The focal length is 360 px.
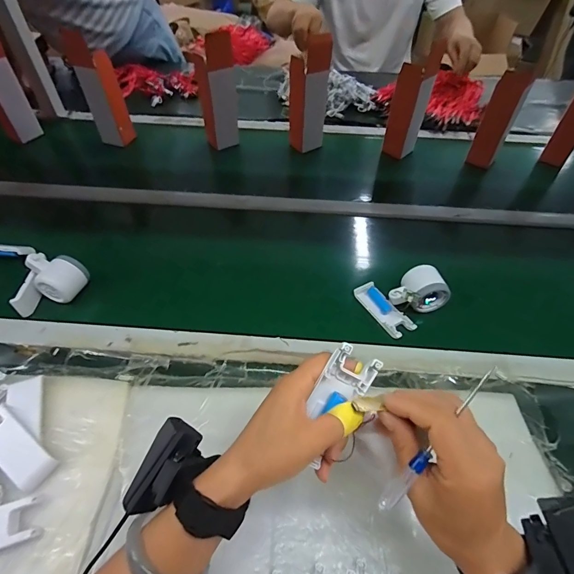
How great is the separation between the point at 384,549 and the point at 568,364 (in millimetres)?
359

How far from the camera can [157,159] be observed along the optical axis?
1.003 metres

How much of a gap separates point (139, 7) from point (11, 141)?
608 millimetres

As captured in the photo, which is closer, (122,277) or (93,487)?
(93,487)

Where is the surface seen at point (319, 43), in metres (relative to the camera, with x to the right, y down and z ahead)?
(0.065, -0.492, 0.724)

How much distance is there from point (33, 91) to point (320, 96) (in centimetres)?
80.5

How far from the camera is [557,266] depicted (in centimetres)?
69.7

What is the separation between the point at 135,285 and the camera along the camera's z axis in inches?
29.46

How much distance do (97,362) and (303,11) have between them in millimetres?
1018

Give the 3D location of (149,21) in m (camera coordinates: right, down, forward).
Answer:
(-0.444, -0.860, 1.158)

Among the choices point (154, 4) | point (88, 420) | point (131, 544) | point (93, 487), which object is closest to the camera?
point (131, 544)

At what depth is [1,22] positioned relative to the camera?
87.1cm

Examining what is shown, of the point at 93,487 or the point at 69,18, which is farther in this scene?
the point at 69,18

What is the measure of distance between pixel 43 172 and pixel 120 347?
2.225 ft

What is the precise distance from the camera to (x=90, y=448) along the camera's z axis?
0.410 metres

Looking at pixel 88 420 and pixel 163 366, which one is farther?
pixel 163 366

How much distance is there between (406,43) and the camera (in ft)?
4.298

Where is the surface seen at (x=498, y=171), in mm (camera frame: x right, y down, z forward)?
(549, -299, 928)

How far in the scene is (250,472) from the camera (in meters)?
0.257

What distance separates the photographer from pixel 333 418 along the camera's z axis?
26.0cm

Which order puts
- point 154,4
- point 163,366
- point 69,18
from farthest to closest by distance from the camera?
1. point 154,4
2. point 69,18
3. point 163,366

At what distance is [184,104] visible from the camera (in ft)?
3.521

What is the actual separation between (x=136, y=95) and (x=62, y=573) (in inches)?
44.17
